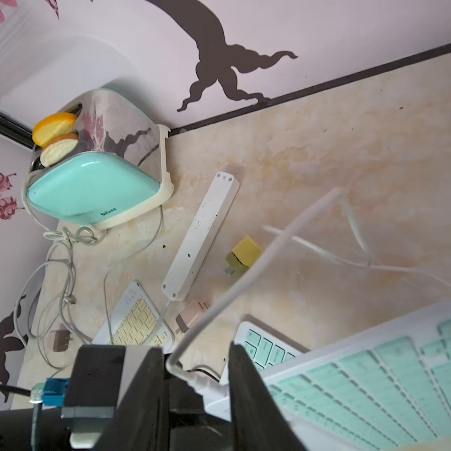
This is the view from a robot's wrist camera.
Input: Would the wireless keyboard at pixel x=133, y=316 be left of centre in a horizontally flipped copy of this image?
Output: no
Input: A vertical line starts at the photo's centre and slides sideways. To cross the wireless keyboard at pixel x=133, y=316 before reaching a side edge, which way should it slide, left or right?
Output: left
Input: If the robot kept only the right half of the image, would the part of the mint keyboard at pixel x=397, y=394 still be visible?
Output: yes
